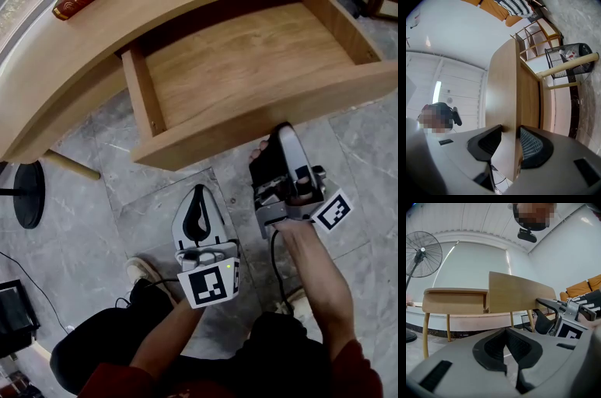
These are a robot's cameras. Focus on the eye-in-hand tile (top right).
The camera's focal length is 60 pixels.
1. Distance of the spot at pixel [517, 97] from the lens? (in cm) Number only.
10
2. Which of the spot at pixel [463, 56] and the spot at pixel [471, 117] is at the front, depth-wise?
spot at pixel [463, 56]
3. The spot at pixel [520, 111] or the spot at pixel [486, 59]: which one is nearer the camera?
spot at pixel [520, 111]
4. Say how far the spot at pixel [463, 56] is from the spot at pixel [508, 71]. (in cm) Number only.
269
